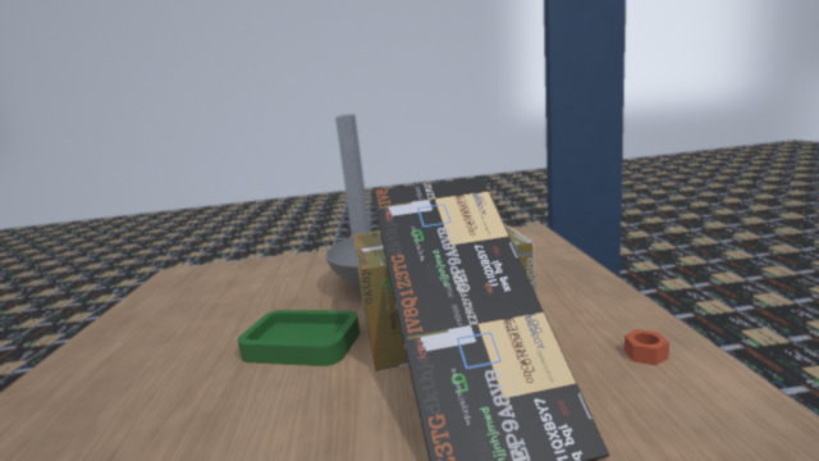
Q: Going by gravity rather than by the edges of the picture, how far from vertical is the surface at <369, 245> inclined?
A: about 90°
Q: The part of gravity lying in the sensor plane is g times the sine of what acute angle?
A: about 75°
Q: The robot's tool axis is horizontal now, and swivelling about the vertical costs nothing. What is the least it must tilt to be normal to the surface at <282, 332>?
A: about 90°
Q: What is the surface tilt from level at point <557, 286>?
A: about 0°
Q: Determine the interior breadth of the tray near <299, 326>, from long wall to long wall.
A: about 2.0 in
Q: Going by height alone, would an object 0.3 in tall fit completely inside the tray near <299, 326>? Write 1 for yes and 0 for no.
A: 1
